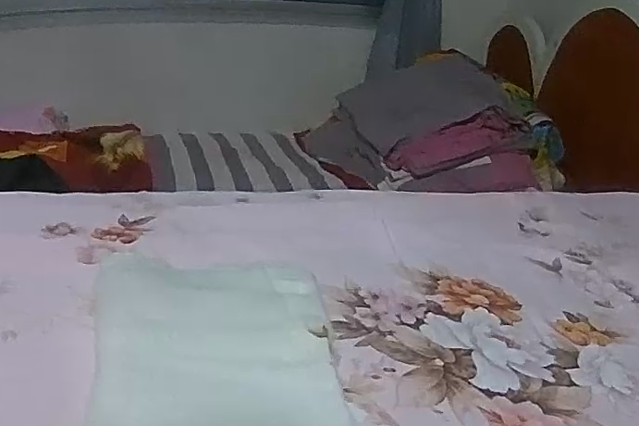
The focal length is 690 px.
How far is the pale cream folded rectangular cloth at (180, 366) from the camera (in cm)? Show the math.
Actual size: about 17.7 cm
Endpoints: (92, 369), (333, 361)
Size in the image = sqrt((333 - 92)^2 + (369 - 361)^2) = 241 px
Distance from the camera = focal length * actual size / size in the image = 690 * 17.7 / 241 = 50.7 cm
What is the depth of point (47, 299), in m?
0.604
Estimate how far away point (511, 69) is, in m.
2.073
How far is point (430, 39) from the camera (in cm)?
217.4
